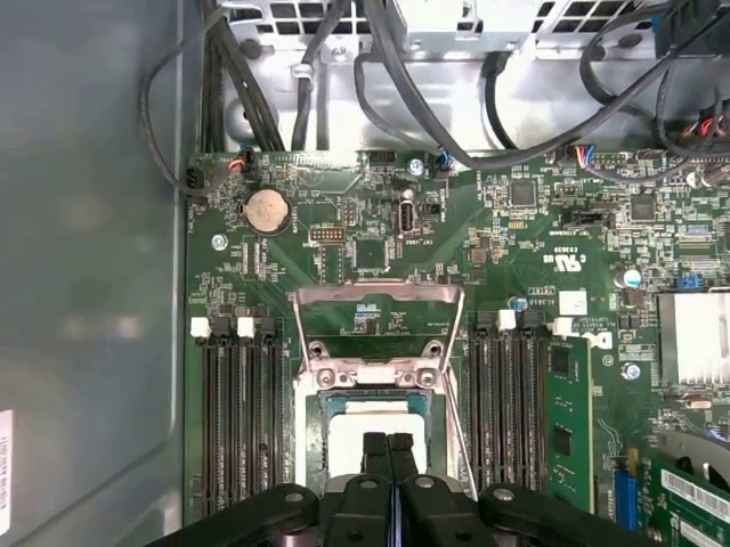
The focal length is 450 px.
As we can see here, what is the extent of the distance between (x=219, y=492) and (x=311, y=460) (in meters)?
0.045

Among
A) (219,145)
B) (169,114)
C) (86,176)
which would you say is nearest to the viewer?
(86,176)

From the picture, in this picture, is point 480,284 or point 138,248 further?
point 480,284

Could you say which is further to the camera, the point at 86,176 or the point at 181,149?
the point at 181,149

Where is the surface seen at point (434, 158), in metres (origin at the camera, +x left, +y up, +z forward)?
(-0.035, 0.058, 0.218)

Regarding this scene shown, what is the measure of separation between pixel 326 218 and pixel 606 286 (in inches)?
5.41

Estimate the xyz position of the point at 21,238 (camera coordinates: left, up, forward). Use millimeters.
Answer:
(87, 10, 114)

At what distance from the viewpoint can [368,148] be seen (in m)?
0.233

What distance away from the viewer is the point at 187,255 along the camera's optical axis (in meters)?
0.216

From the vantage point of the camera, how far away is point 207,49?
234 millimetres

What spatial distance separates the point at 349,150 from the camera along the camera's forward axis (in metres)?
0.220

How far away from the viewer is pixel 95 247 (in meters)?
0.148

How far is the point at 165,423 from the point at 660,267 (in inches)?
9.49

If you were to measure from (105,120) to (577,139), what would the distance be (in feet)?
0.646

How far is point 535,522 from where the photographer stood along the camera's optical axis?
0.317ft

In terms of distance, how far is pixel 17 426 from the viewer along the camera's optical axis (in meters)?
0.114

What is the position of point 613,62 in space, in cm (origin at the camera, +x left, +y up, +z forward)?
(-13.3, 11.5, 23.7)

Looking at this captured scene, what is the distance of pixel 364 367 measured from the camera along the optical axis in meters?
0.208

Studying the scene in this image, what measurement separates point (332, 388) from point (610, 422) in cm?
13.2

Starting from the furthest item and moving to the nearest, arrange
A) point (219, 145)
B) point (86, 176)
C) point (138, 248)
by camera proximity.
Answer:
point (219, 145) > point (138, 248) > point (86, 176)

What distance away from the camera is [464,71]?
23.5cm

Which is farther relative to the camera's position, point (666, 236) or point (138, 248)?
point (666, 236)

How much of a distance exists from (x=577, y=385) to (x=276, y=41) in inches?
8.61
